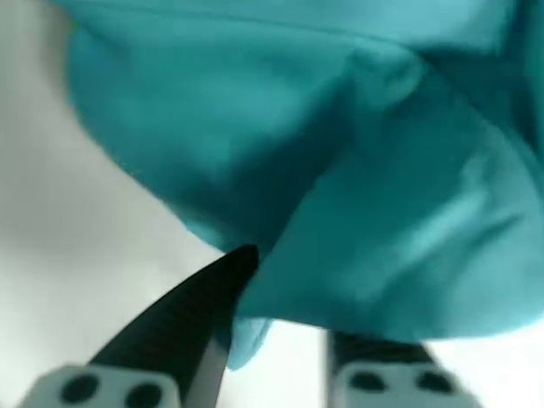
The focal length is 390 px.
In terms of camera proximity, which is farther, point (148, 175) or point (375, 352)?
point (148, 175)

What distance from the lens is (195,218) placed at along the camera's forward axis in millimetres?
121

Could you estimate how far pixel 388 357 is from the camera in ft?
0.275

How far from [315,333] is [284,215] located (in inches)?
2.43

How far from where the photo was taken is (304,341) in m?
0.158

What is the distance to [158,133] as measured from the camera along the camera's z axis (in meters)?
0.107

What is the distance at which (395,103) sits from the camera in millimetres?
98

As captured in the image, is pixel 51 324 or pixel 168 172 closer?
pixel 168 172

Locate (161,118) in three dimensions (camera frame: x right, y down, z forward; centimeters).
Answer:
(-2.9, -2.3, 10.5)

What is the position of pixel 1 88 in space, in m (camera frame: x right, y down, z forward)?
(-0.074, -0.032, 0.109)

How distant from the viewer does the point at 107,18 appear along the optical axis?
94mm

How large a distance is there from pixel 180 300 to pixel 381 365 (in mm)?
53

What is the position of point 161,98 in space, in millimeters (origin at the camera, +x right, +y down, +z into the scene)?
(-28, -27, 103)

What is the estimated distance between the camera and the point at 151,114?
4.13 inches

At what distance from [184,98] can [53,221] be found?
67 millimetres

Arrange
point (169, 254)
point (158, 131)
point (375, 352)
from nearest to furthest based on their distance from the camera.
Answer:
point (375, 352), point (158, 131), point (169, 254)

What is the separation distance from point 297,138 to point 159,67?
0.128 ft

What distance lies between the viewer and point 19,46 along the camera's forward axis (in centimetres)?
10.3

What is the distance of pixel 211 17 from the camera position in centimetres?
9.3

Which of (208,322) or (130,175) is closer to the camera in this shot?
(208,322)

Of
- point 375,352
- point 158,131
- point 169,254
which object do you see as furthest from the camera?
point 169,254

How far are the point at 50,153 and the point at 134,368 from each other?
0.072m
